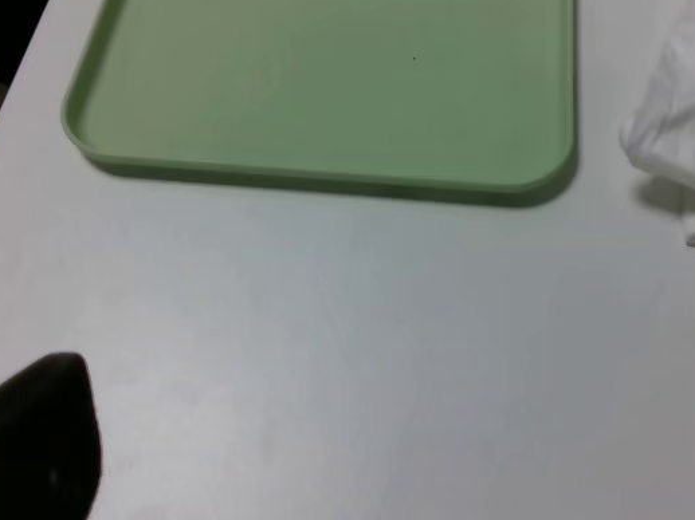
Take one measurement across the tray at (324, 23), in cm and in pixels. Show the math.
True span ≈ 26.3 cm
Opposite edges: (90, 41), (573, 41)
Span in the image = 573 − 90 = 483 px
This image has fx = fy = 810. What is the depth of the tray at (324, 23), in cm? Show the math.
Depth = focal length × true span / span in the image = 810 × 26.3 / 483 = 44.1 cm
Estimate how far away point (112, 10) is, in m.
0.46
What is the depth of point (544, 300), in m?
0.38
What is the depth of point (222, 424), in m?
0.35
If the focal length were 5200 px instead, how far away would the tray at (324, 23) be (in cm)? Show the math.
Depth = focal length × true span / span in the image = 5200 × 26.3 / 483 = 283.1 cm
